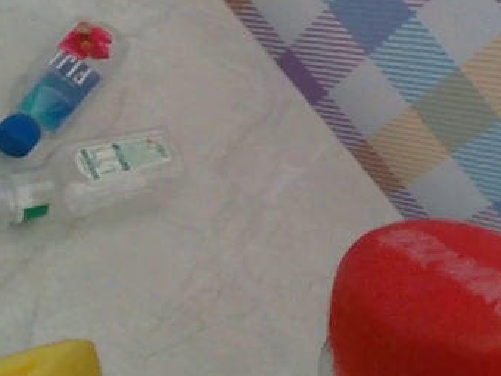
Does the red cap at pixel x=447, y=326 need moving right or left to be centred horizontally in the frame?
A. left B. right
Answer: A
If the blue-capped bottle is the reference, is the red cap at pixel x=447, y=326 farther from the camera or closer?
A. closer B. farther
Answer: A
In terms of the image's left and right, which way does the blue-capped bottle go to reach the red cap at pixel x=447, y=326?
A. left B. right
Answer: B
